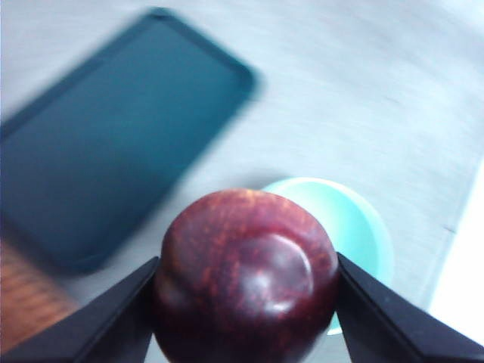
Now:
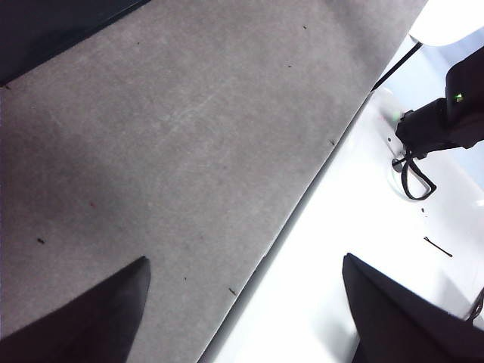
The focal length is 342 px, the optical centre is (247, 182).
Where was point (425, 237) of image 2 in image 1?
out of view
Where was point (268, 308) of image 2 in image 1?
out of view
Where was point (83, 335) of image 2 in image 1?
on the gripper
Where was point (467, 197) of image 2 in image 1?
out of view
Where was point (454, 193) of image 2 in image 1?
out of view
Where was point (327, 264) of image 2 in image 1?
out of view
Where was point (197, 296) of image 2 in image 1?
out of view
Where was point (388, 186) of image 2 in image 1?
out of view
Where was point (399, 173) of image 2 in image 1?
out of view
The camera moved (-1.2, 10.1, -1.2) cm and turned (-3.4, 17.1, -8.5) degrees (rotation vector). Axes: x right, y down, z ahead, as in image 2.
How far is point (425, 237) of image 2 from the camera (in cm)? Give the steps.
Same point in image 1: out of view, so can't triangulate
Depth by eye ≈ 45.0 cm
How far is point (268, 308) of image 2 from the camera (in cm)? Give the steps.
Same point in image 1: out of view, so can't triangulate
Depth by eye ≈ 31.9 cm
